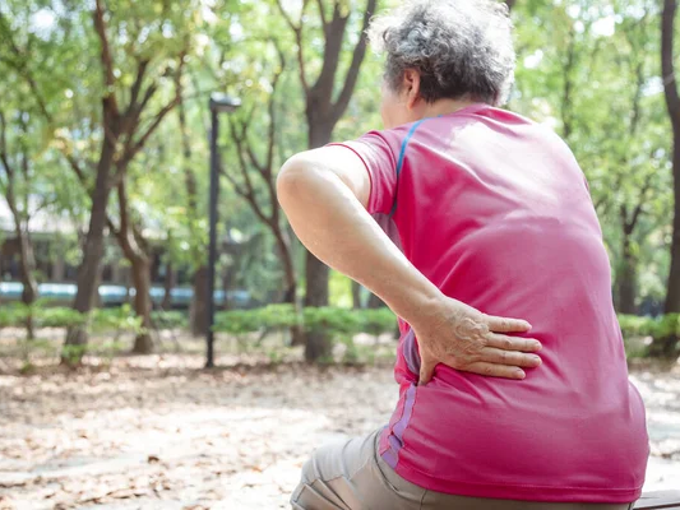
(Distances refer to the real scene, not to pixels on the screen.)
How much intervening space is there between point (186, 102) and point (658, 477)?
21619mm

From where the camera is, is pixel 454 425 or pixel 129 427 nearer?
pixel 454 425

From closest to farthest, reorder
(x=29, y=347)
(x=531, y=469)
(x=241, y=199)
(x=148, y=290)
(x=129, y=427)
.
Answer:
(x=531, y=469)
(x=129, y=427)
(x=29, y=347)
(x=148, y=290)
(x=241, y=199)

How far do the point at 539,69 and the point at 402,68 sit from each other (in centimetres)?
1991

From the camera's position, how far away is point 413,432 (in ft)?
5.12

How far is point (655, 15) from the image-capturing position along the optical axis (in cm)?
2058

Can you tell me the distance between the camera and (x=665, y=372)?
12.6 meters

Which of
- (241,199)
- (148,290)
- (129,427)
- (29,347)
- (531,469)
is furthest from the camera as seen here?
(241,199)

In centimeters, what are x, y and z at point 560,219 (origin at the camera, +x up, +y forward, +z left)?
(7, 162, -46)

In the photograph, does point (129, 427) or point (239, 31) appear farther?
point (239, 31)

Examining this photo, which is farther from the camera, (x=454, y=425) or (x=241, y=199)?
(x=241, y=199)

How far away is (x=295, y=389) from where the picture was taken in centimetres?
1017

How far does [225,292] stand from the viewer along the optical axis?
1222 inches

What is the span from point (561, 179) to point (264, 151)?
25.8 meters

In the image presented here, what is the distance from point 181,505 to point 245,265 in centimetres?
2491

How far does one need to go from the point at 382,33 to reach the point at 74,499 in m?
3.34

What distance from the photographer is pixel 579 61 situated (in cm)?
2154

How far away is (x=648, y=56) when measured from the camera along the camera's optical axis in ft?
74.7

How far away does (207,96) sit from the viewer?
2198 cm

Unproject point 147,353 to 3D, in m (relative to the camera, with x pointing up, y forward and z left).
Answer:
(-2.12, 16.72, 4.13)

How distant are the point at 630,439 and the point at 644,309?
49.5 metres

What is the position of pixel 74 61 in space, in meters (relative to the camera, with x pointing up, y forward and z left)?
(3.27, 13.15, 4.48)

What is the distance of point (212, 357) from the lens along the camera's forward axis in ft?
41.7
